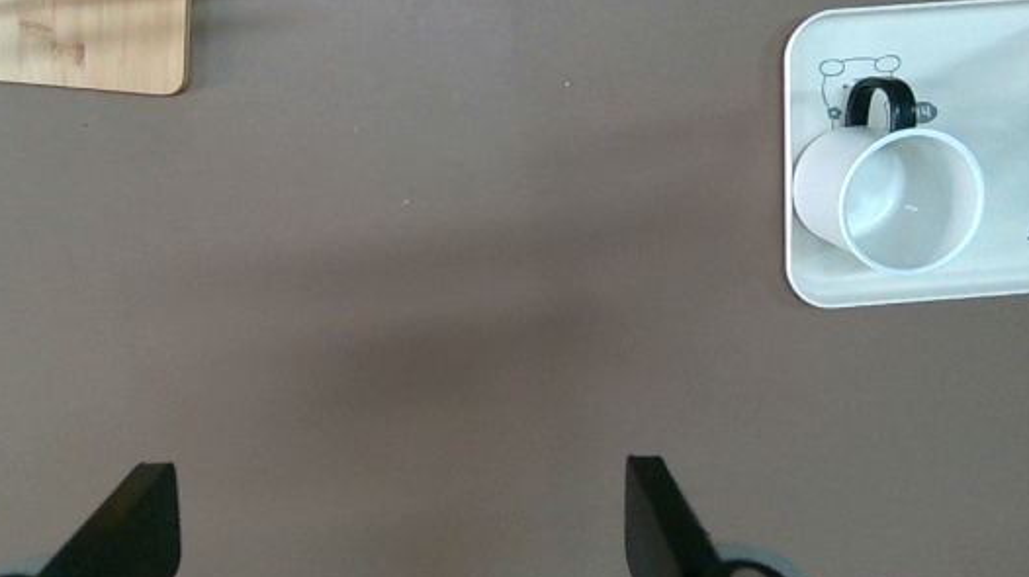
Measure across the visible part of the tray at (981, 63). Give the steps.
Physical size ≈ 21.9 cm
Edge pixels: (929, 4), (929, 300)
Size in the image = 300 − 4 = 296 px
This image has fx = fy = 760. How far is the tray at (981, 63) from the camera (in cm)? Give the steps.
Distance = focal length × physical size ÷ size in the image = 760 × 21.9 ÷ 296 = 56.2 cm
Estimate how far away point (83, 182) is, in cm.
54.9
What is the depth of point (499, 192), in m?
0.555
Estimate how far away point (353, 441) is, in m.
0.582
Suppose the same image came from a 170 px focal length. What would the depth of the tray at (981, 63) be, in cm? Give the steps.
Distance = focal length × physical size ÷ size in the image = 170 × 21.9 ÷ 296 = 12.6 cm
